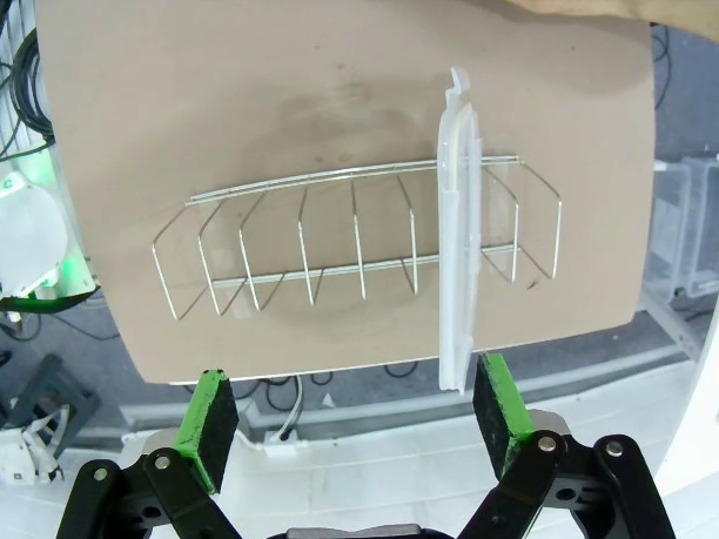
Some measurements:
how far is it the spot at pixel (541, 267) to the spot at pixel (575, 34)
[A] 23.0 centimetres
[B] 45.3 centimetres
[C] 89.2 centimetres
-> A
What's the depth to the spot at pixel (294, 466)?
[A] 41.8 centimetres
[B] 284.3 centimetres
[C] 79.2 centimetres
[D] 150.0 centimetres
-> D
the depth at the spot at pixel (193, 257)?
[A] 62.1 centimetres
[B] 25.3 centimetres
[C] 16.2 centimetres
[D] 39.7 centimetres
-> D
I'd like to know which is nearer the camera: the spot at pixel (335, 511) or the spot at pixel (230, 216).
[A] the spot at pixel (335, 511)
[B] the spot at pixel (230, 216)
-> B
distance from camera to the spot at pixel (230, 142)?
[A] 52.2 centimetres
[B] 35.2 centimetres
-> B
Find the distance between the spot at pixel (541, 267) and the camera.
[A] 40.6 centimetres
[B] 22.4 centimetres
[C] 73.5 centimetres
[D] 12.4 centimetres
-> A
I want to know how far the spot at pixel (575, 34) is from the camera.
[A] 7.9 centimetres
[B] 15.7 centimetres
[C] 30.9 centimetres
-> C
